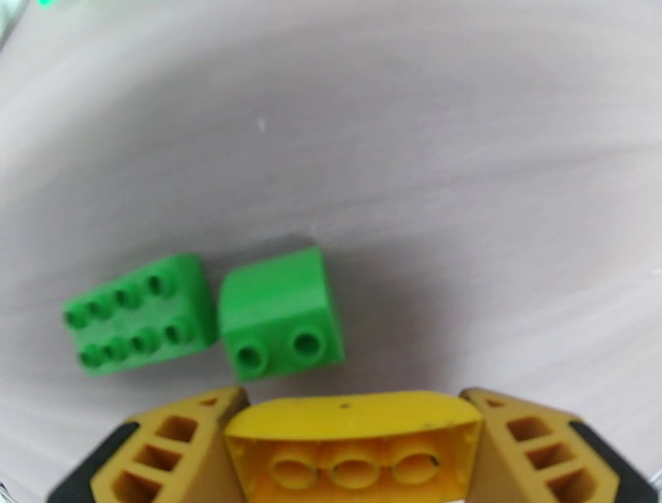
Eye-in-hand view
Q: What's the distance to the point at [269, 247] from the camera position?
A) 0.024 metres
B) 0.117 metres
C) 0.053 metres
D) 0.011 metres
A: B)
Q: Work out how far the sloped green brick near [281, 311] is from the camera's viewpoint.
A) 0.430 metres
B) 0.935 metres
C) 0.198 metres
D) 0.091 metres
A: D)
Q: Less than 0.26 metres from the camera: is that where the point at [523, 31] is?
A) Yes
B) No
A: A)
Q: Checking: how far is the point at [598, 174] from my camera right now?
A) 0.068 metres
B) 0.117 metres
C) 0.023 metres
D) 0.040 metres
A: B)
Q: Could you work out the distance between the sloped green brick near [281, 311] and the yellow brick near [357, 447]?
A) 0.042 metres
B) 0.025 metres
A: A)
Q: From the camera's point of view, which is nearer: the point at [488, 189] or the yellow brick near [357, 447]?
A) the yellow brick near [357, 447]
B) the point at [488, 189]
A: A)
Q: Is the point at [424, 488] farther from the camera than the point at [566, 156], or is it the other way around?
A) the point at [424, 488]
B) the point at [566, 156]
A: B)
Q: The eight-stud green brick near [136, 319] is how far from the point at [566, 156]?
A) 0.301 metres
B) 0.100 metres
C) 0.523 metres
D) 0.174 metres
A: D)
